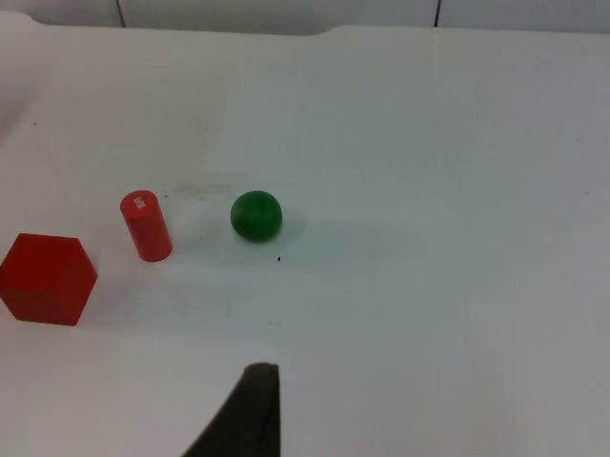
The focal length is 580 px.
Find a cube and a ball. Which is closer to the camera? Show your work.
Cube: at (46, 278), depth ≈ 42.5 cm
Ball: at (256, 216), depth ≈ 48.6 cm
Depths: 42.5 < 48.6
Closer to the camera: cube
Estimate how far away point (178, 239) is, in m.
0.512
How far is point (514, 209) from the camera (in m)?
0.531
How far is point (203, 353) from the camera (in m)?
0.439
